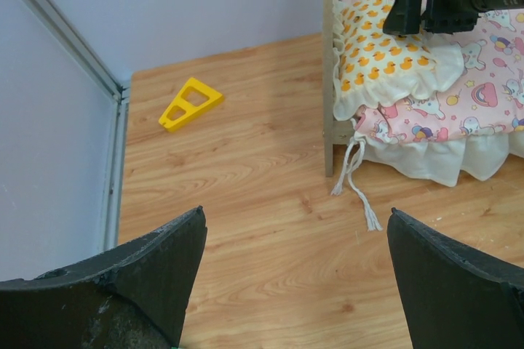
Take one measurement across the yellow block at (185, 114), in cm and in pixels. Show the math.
Actual size ≈ 11.8 cm
Opposite edges: (173, 131), (208, 86)
Apparent size = √((208 - 173)² + (131 - 86)²) = 57 px
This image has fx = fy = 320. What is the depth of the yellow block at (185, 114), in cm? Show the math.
Depth = focal length · actual size / apparent size = 320 · 11.8 / 57 = 66.2 cm
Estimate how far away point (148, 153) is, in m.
0.604
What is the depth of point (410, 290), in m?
0.118
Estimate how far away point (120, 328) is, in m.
0.077
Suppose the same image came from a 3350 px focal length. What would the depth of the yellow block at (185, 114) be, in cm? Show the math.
Depth = focal length · actual size / apparent size = 3350 · 11.8 / 57 = 693.5 cm
